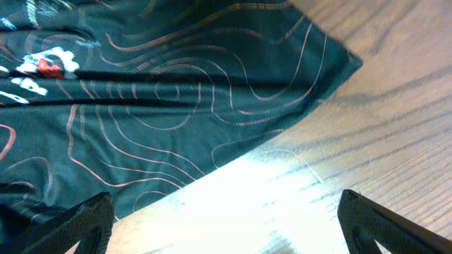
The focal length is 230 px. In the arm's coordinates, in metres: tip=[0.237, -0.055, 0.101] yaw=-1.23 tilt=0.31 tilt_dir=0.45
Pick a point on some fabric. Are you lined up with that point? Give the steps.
Fabric: pixel (152, 85)
Where the gripper would land: (229, 148)
Offset right in the picture ≈ -0.069 m
Offset up in the picture ≈ 0.057 m
Picture right, in the arm's axes = (cos(yaw), sin(yaw)) = (cos(-1.23), sin(-1.23)) = (0.334, -0.942)
Picture up, in the arm's axes = (-sin(yaw), cos(yaw)) = (0.942, 0.334)
Move = offset right · picture right + offset up · picture up = -0.069 · (0.334, -0.942) + 0.057 · (0.942, 0.334) = (0.031, 0.084) m
Target = tip + move = (0.237, -0.055) + (0.031, 0.084) = (0.268, 0.029) m
Distance to move = √(0.031² + 0.084²) = 0.090 m
Lined up (within 0.02 m)? 0.090 ≥ 0.02, so no
